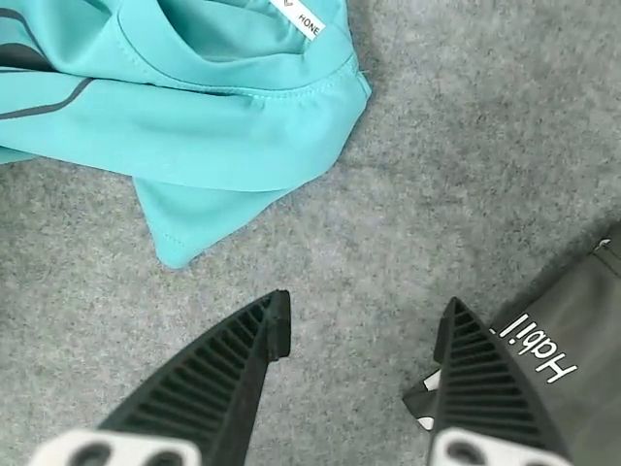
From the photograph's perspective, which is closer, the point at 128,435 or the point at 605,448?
the point at 128,435

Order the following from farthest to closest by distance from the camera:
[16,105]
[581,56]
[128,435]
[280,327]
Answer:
1. [581,56]
2. [16,105]
3. [280,327]
4. [128,435]

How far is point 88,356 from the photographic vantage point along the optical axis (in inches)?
10.12

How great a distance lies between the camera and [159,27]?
212 mm

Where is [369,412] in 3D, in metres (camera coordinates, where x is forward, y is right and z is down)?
(0.275, 0.031, 0.112)

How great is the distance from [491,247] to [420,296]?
0.168 feet

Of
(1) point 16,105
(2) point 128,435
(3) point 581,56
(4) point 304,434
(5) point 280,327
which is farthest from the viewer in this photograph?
(4) point 304,434

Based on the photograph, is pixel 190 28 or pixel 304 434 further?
pixel 304 434

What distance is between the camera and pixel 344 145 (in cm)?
24.4

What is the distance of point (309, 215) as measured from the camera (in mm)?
250

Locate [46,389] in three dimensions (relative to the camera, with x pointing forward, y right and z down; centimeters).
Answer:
(25.9, -16.2, 9.2)

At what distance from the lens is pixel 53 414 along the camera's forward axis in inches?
10.32

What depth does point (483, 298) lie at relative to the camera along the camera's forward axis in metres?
0.266

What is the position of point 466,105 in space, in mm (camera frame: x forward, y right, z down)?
(244, 81, -72)

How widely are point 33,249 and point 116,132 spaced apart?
8.5cm

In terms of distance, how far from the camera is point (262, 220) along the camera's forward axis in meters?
0.249

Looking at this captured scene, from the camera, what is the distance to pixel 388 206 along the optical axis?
0.252 m

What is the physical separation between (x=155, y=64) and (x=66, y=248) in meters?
0.113

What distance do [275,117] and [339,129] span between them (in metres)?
0.034

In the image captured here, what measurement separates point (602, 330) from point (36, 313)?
322 mm

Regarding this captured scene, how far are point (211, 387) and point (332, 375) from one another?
18.9 centimetres

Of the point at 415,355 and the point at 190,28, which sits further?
the point at 415,355

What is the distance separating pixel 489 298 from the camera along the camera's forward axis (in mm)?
266
